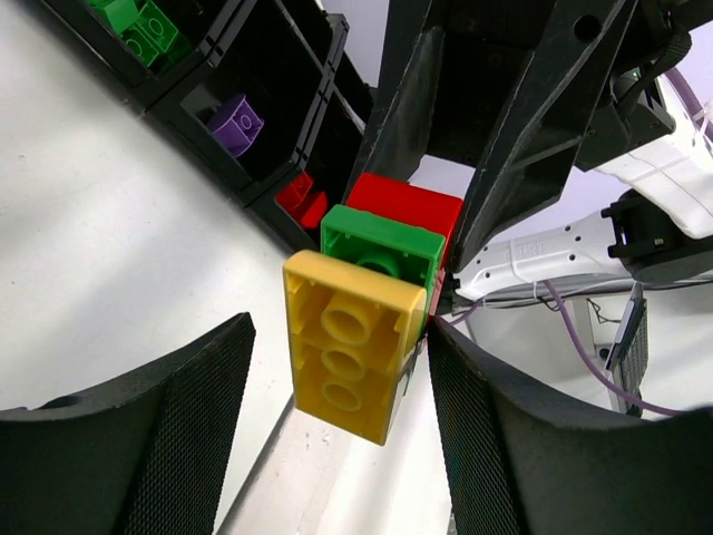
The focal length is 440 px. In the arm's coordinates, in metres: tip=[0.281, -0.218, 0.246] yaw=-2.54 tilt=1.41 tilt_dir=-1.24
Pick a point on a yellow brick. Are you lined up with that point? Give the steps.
Yellow brick: pixel (351, 346)
Spot straight below the gripper: (21, 369)
Error right in the picture ≈ -0.020 m, after correcting for the viewing angle (in raw pixels, the point is right of the landing spot)
Error up in the picture ≈ -0.014 m, after correcting for the viewing angle (in raw pixels, the point is above the landing spot)
Picture right, in the arm's axes = (cos(yaw), sin(yaw)) = (cos(-2.54), sin(-2.54)) = (-0.824, -0.566)
Picture up, in the arm's axes = (-sin(yaw), cos(yaw)) = (0.566, -0.824)
Move = error right * picture right + error up * picture up = -0.020 * (-0.824, -0.566) + (-0.014) * (0.566, -0.824) = (0.009, 0.023) m
New position = tip + move = (0.281, -0.218) + (0.009, 0.023) = (0.290, -0.195) m
Length of the move = sqrt(0.009^2 + 0.023^2) = 0.025 m
Lined up (within 0.02 m)? 0.025 >= 0.02, so no
